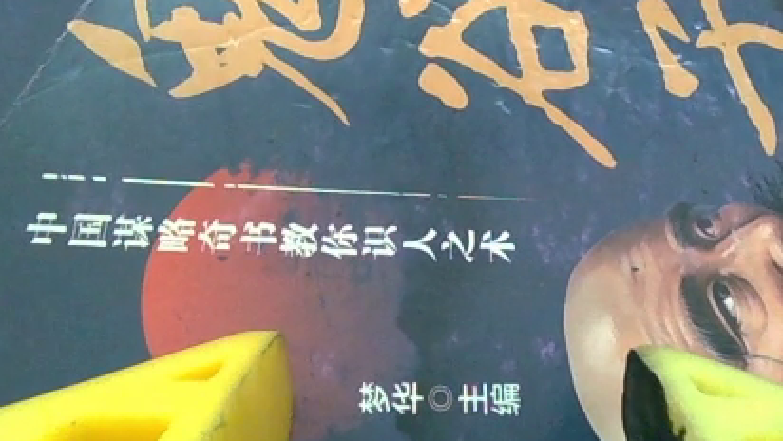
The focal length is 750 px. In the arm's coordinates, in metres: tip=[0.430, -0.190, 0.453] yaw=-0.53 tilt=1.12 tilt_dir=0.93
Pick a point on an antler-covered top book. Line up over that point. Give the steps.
Antler-covered top book: pixel (479, 126)
Spot straight below the gripper: (426, 431)
Gap right in the picture ~ 0.008 m
Gap up in the picture ~ 0.052 m
Picture right, in the arm's axes = (cos(yaw), sin(yaw)) = (cos(-0.53), sin(-0.53)) = (0.863, -0.506)
Picture up, in the arm's axes = (-sin(yaw), cos(yaw)) = (0.506, 0.863)
Move = gap right * picture right + gap up * picture up = 0.008 * (0.863, -0.506) + 0.052 * (0.506, 0.863) = (0.033, 0.041) m
Goal = tip + move = (0.430, -0.190) + (0.033, 0.041) = (0.463, -0.149) m
Length of the move = sqrt(0.033**2 + 0.041**2) = 0.053 m
Lined up to begin with (within 0.02 m)? 0.053 >= 0.02, so no
